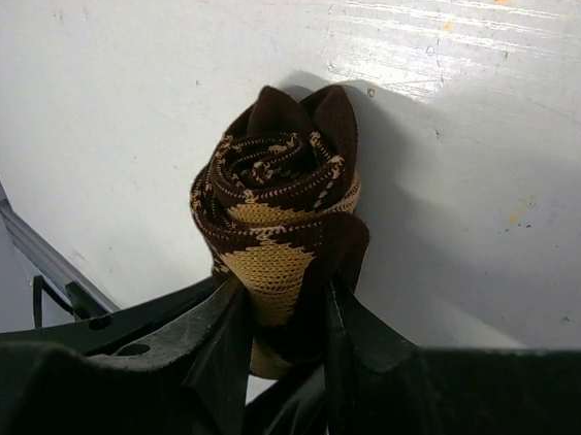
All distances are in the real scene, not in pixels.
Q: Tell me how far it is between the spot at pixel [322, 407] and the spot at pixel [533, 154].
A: 11.3 cm
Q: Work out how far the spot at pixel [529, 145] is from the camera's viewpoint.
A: 10.4 cm
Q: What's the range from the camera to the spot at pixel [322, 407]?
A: 15.2 cm
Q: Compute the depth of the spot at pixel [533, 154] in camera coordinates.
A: 10.4 cm
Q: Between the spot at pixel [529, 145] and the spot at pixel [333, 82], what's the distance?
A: 6.3 cm
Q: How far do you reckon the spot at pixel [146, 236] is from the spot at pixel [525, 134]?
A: 25.3 cm
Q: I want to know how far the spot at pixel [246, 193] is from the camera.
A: 11.5 cm
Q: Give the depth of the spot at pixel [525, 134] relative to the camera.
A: 10.4 cm
